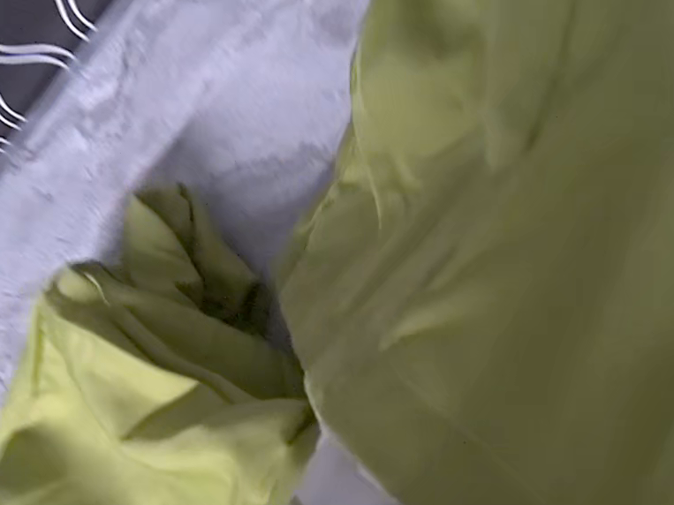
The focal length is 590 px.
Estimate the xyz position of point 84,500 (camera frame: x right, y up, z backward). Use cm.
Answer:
(-9.6, -8.9, -21.3)

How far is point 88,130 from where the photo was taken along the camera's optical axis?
32.2 centimetres

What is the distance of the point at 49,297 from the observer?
0.720ft

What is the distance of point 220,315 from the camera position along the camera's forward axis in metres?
0.23

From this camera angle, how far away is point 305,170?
0.24m

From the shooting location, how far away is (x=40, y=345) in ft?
0.77

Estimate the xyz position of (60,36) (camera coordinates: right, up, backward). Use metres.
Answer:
(-0.162, 0.115, -0.362)

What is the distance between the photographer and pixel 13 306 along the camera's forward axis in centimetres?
34.7

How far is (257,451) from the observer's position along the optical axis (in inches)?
6.73

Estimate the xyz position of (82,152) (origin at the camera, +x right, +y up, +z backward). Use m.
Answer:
(-0.136, 0.048, -0.323)

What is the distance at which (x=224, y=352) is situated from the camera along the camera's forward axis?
0.674 feet

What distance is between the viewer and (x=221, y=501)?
180 mm

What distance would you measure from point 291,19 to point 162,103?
0.08m
